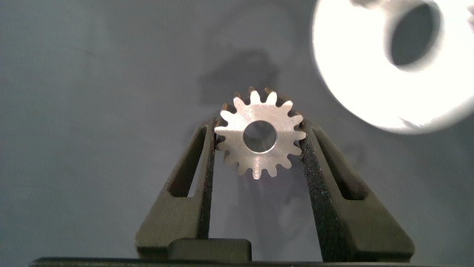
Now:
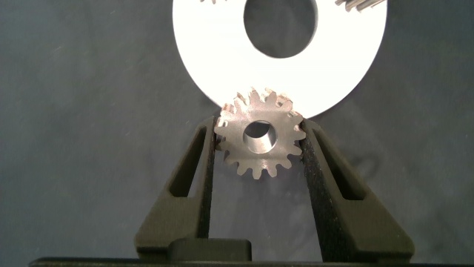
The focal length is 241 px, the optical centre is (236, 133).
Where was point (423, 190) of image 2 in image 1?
out of view
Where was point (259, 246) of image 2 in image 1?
hidden
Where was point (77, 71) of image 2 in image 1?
[218, 47]
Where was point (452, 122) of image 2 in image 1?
out of view
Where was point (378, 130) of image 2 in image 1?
[467, 147]
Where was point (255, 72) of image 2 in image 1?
[381, 77]
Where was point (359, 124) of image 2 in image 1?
[452, 139]
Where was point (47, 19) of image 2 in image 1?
out of view
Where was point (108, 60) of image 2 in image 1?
[249, 42]
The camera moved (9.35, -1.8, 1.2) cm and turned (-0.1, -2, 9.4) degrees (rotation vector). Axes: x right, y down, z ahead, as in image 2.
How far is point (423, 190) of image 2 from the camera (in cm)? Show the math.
Same point in image 1: out of view, so can't triangulate
Depth ≈ 19.7 cm
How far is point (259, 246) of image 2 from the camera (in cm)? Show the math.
Same point in image 1: hidden, so can't triangulate
Depth ≈ 20.4 cm
